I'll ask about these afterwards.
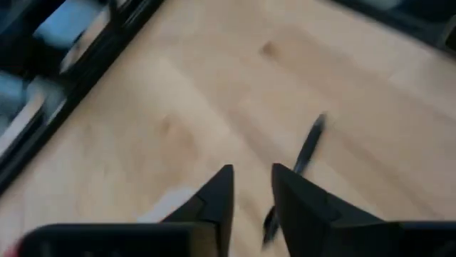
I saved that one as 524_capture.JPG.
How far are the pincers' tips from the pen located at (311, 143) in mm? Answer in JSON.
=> {"answer_mm": 149}
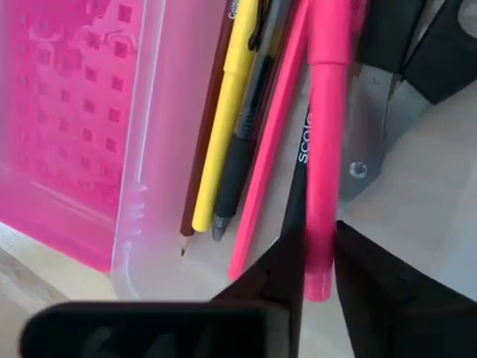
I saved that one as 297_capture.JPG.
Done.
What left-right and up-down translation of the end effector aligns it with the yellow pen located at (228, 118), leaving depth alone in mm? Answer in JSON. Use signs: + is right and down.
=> {"right_mm": -34, "down_mm": -33}
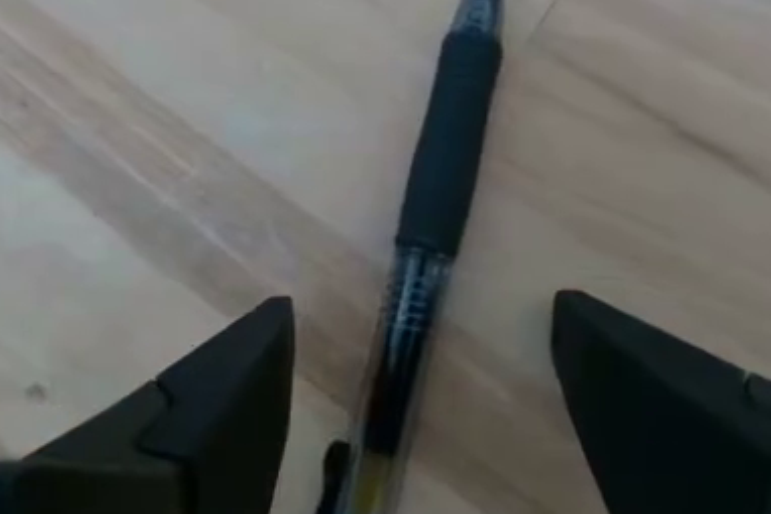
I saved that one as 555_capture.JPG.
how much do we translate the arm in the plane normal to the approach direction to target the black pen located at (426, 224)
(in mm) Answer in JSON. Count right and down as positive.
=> {"right_mm": 0, "down_mm": -16}
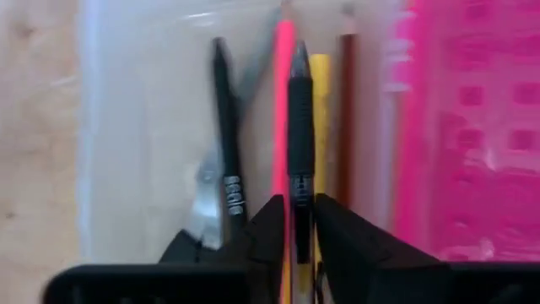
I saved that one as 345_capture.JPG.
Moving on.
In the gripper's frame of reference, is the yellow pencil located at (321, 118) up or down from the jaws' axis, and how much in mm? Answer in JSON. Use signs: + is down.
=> {"down_mm": -29}
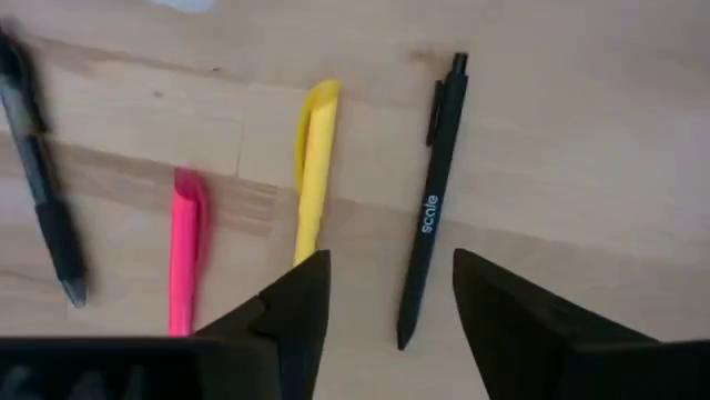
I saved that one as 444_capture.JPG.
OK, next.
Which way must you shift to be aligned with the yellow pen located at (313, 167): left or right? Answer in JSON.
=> {"answer": "left"}
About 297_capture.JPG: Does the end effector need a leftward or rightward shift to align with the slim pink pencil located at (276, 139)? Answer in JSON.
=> {"answer": "left"}
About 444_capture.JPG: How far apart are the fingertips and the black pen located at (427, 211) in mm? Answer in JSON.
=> {"answer_mm": 62}
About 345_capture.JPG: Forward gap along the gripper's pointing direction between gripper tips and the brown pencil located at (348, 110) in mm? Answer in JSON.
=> {"answer_mm": 22}
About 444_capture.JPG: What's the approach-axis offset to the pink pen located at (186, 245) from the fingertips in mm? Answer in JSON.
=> {"answer_mm": 54}
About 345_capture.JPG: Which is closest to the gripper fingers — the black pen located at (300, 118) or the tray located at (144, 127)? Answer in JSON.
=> {"answer": "black pen"}
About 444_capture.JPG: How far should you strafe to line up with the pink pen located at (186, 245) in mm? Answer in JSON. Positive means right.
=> {"right_mm": -90}
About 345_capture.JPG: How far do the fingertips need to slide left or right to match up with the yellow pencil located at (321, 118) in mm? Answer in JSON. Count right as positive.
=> {"right_mm": 11}
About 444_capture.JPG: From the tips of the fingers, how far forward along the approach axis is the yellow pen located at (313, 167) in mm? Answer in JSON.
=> {"answer_mm": 60}
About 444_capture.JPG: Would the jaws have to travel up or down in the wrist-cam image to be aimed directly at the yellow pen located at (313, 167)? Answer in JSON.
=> {"answer": "up"}
